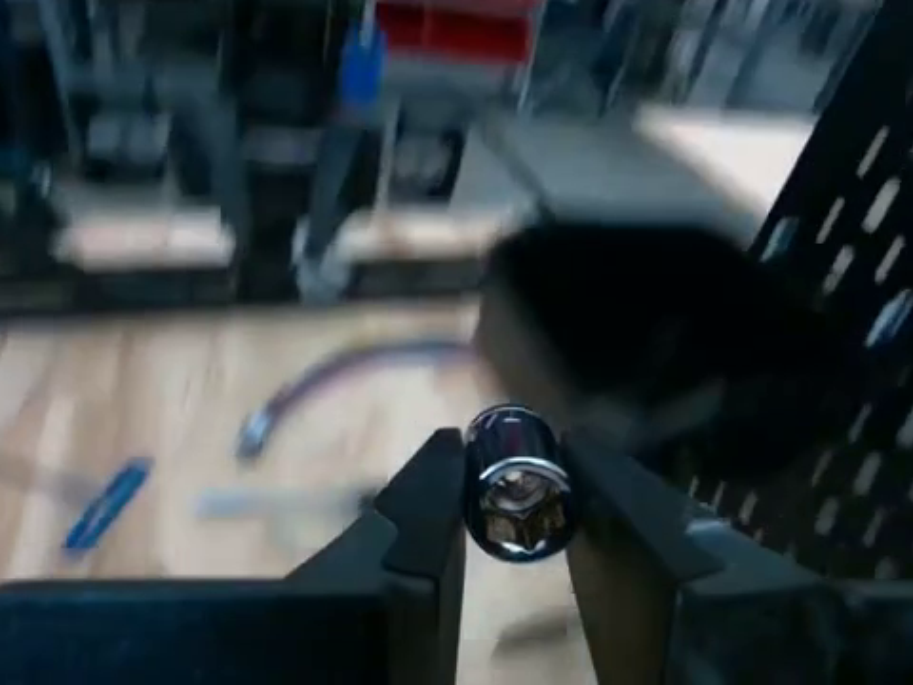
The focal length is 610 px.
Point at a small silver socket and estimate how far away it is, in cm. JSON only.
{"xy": [510, 508], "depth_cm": 9.0}
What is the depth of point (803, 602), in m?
0.042
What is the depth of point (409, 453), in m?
0.492
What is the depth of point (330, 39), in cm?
27.6
